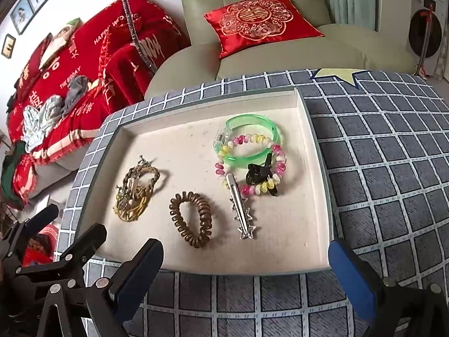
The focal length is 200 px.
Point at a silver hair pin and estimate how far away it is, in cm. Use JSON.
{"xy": [246, 228], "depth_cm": 17.4}
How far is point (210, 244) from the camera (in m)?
0.18
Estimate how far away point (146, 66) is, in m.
0.63
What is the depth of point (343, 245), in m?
0.09
